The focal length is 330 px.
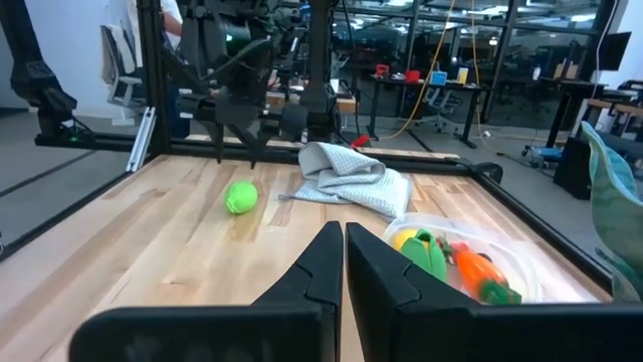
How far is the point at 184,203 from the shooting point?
0.534 metres

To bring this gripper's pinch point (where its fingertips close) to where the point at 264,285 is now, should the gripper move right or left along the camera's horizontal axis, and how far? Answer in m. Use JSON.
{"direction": "left", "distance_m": 0.072}

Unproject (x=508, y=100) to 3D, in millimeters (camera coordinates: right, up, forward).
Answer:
(2474, 1053, 4252)

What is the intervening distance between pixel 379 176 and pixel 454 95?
4.169 m

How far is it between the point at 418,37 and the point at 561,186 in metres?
2.331

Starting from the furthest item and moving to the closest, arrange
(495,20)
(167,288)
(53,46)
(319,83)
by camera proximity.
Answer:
1. (495,20)
2. (53,46)
3. (319,83)
4. (167,288)

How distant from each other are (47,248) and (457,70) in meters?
4.192

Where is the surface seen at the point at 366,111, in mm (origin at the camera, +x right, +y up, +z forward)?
(608, 904, 4270)

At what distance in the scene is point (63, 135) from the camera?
0.729 metres

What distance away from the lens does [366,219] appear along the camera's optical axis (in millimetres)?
531

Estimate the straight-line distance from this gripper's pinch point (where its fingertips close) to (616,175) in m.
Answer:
0.148

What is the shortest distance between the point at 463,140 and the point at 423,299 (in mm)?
4475

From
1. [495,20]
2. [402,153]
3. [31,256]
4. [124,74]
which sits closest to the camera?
[31,256]

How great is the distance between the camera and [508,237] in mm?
512

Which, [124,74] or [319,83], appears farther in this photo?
[124,74]

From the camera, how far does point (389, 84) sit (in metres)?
3.869

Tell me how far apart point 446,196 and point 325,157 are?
25.2 cm

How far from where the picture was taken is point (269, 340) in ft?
0.120

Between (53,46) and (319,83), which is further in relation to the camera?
(53,46)

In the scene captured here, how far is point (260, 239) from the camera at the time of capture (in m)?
0.454

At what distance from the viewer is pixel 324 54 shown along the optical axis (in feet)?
2.120

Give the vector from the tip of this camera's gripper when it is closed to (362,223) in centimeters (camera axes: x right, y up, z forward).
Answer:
(5.7, -4.9, 41.0)

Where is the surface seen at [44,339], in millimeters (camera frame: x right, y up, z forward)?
(-238, -137, 281)

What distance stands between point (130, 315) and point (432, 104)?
15.306 feet

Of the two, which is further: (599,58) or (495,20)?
(495,20)

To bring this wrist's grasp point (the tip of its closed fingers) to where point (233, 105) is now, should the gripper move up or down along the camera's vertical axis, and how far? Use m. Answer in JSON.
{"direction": "up", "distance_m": 0.121}

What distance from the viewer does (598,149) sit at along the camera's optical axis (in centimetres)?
15.8
